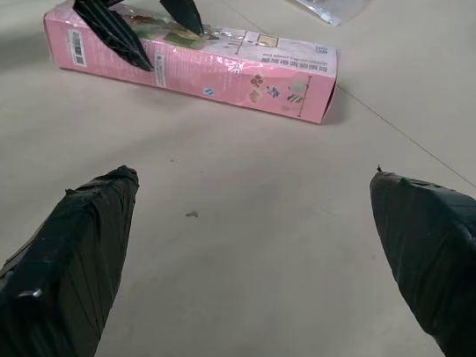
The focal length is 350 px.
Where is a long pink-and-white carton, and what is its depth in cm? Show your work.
Position in the image: (283, 76)
Endpoints: (45, 24), (334, 87)
Size in the image = √((334 − 45)² + (87 − 24)²) = 296 px
True size ≈ 26.4 cm
Depth = focal length × true size ÷ size in the image = 350 × 26.4 ÷ 296 = 31.2 cm
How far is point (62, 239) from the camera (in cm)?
6.1
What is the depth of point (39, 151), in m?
0.276
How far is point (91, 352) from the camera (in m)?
0.069
